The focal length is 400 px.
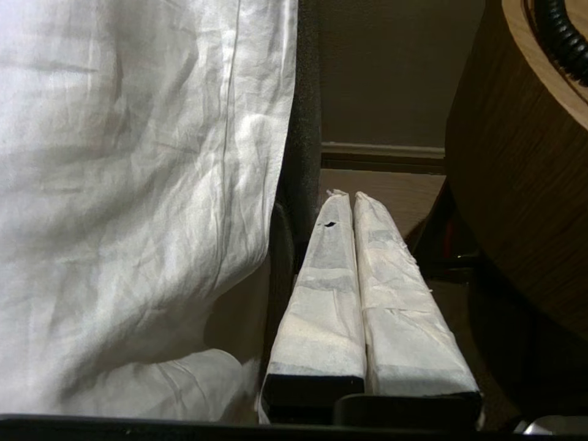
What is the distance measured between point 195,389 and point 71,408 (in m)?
0.068

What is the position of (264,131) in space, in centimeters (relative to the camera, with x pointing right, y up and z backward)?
(-1.7, 5.3, -23.9)

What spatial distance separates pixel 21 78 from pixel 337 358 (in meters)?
0.148

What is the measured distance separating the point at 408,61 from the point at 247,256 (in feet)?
1.788

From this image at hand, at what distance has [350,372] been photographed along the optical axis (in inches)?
2.82

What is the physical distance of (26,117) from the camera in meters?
0.144

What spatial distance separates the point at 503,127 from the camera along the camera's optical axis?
0.255m

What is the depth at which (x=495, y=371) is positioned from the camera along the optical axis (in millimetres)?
689

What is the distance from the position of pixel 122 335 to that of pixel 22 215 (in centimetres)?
5.6

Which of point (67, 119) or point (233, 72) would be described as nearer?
point (67, 119)

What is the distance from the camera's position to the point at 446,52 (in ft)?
2.015

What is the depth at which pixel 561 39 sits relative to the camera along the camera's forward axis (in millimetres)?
217

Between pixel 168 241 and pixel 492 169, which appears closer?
pixel 168 241

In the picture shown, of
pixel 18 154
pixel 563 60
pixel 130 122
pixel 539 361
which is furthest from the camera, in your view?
pixel 539 361

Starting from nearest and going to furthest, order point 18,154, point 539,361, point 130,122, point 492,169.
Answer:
point 18,154 < point 130,122 < point 492,169 < point 539,361

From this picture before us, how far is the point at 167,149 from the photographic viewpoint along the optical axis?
0.195m

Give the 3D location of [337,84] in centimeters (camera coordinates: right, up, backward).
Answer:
(7.9, 24.1, -70.2)

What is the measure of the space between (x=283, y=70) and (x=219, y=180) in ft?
0.250

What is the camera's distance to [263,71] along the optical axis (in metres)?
0.231

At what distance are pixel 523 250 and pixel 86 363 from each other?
0.272m

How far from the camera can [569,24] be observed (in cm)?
21.9

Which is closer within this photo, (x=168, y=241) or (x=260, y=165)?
(x=168, y=241)

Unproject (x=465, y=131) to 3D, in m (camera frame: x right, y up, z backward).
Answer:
(0.139, 0.072, -0.315)
